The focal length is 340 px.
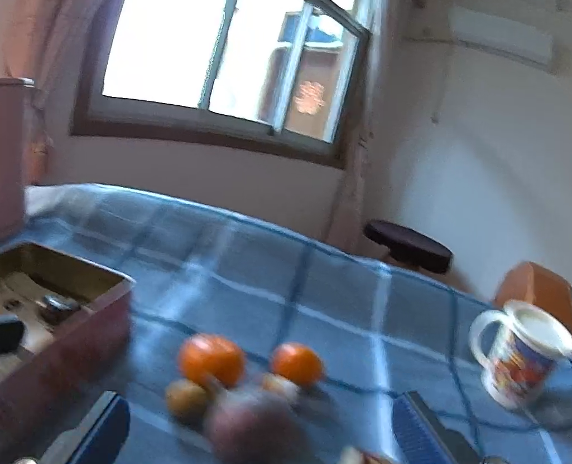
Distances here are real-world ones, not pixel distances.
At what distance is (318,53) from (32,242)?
2215 millimetres

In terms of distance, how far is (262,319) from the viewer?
338 millimetres

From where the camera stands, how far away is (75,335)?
182 millimetres

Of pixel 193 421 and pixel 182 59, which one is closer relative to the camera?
pixel 193 421

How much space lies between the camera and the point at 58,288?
28.1cm

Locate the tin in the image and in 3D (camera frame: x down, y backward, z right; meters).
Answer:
[56,364], at (0.076, -0.164, -0.142)

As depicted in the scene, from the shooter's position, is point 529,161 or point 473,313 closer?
point 473,313

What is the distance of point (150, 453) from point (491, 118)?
2.678 metres

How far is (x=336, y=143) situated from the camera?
94.62 inches

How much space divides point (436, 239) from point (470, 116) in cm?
99.2

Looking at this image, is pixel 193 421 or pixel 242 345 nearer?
pixel 193 421

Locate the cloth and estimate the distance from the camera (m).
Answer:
(325, 276), 0.416 m

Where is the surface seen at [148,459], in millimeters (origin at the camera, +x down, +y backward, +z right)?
(127, -151, -78)

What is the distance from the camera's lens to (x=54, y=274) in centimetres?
28.0

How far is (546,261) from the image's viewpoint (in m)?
1.871

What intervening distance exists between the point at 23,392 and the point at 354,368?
0.272 metres

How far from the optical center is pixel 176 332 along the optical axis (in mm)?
277

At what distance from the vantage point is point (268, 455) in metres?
0.152

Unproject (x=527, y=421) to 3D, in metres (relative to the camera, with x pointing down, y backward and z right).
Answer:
(0.191, -0.268, 0.281)
